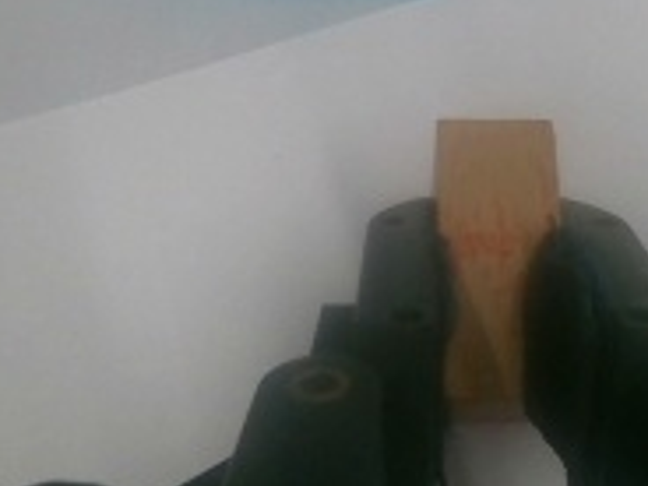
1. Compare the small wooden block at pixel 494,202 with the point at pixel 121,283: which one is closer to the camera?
The small wooden block
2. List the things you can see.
A wooden block, dark gripper jaws, and a white surface.
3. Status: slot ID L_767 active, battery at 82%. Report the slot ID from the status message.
L_767
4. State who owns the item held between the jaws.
I can't tell who owns it from the photo.
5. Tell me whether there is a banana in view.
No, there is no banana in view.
